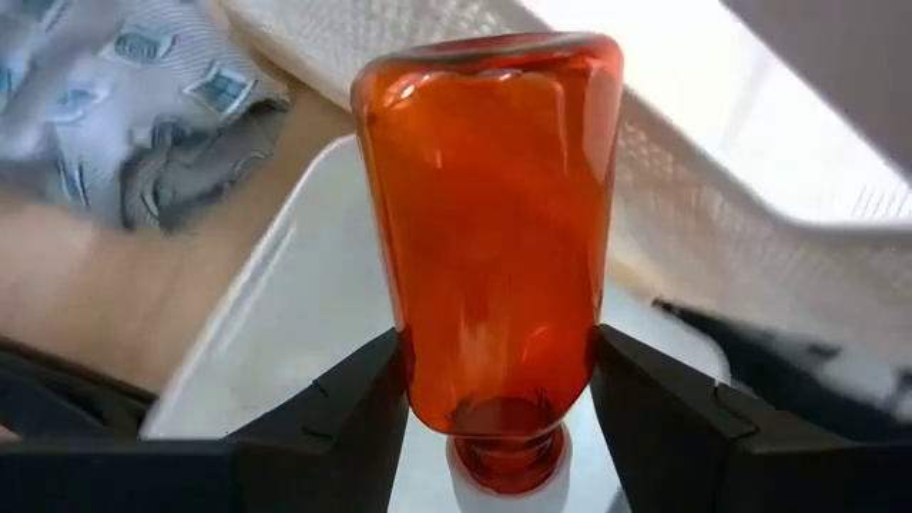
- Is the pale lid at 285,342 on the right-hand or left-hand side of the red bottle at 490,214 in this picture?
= left
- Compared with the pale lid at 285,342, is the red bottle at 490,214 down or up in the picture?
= up
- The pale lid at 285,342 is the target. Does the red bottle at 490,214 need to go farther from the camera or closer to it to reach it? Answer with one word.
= farther
